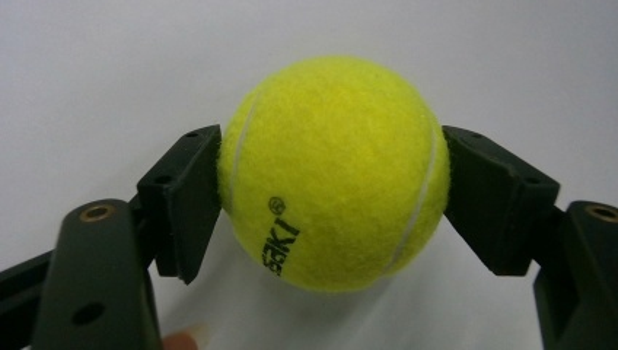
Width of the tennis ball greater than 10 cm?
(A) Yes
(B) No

(B)

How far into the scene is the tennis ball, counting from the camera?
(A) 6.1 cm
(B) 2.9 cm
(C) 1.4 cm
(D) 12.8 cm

(A)

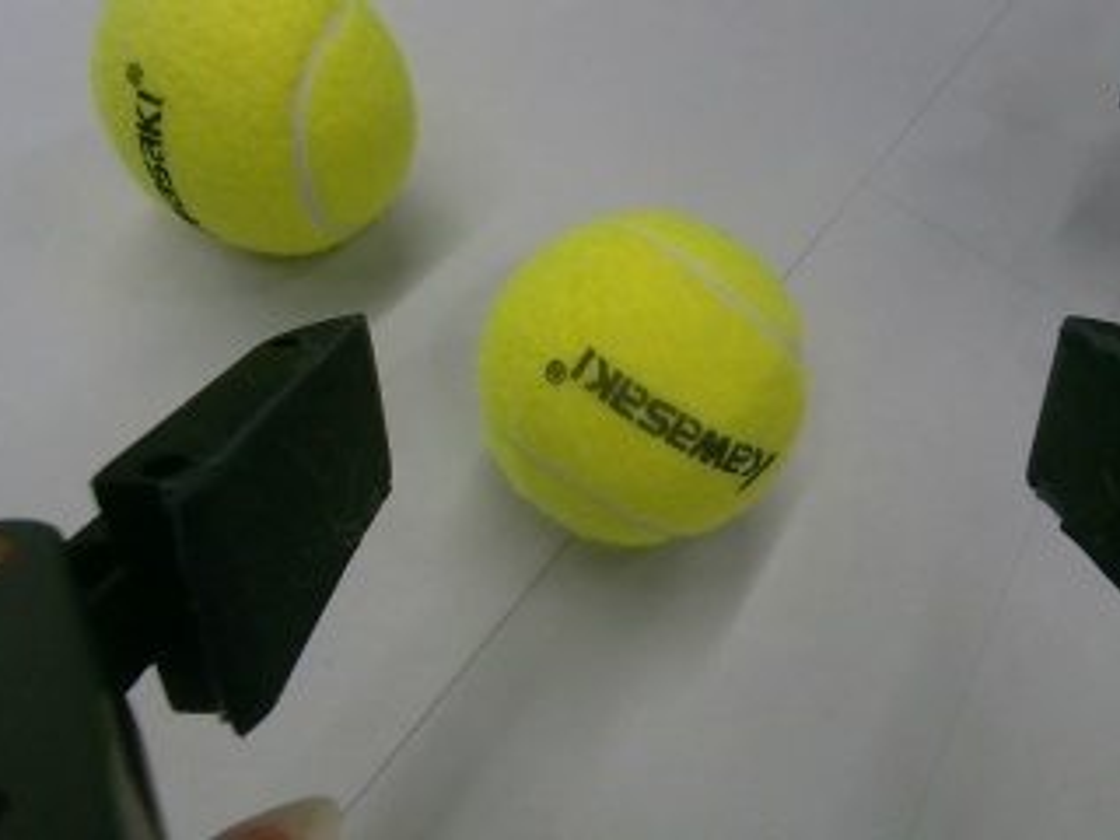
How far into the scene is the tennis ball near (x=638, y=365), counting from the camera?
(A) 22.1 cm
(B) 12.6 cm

(B)

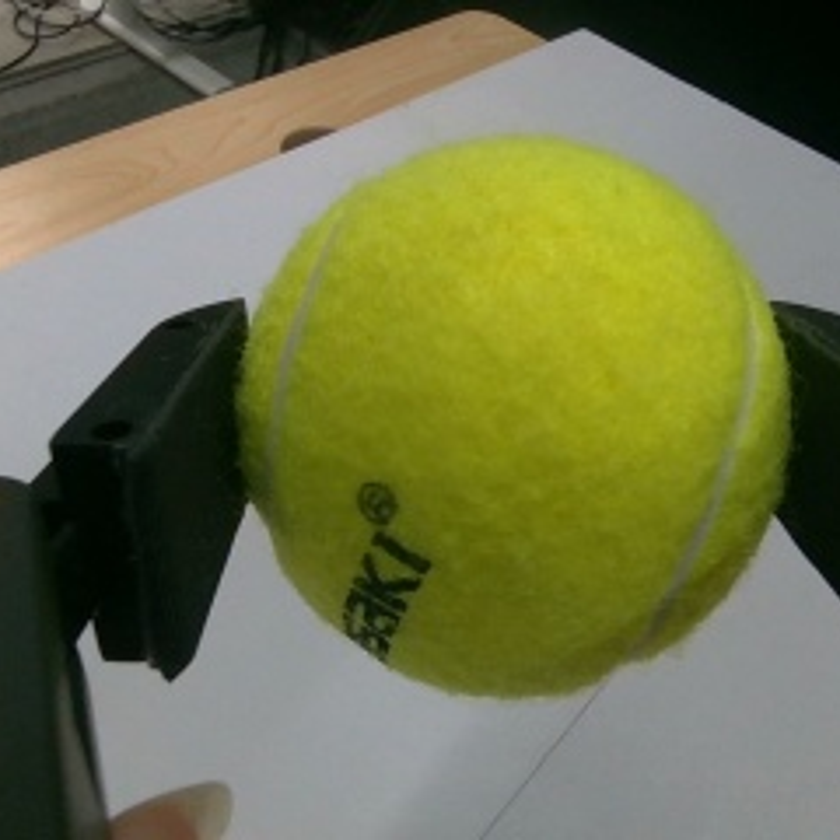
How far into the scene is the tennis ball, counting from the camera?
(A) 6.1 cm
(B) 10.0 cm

(A)

